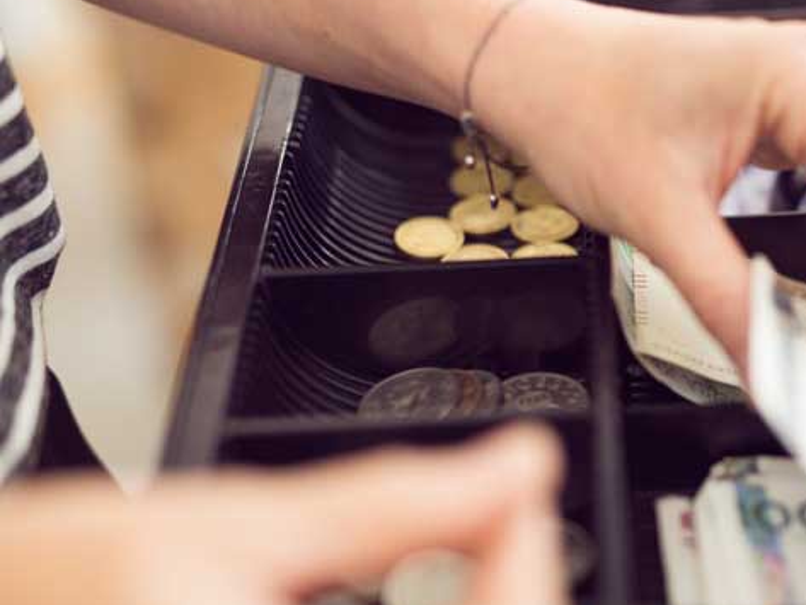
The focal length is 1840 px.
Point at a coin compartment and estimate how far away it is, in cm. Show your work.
Location: (447, 433)
Edge pixels: (229, 426), (621, 553)
Apparent size = sqrt((621 - 229)**2 + (553 - 426)**2) = 412 px
Physical size ~ 9.6 cm
Depth = focal length * physical size / apparent size = 1840 * 9.6 / 412 = 42.9 cm
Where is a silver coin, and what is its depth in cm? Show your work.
Location: (414, 394)
Edge pixels: (360, 404), (462, 387)
Apparent size = sqrt((462 - 360)**2 + (404 - 387)**2) = 103 px
Physical size ~ 2.7 cm
Depth = focal length * physical size / apparent size = 1840 * 2.7 / 103 = 48.2 cm
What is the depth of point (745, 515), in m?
0.438
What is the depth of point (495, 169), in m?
0.559
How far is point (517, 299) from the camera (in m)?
0.487
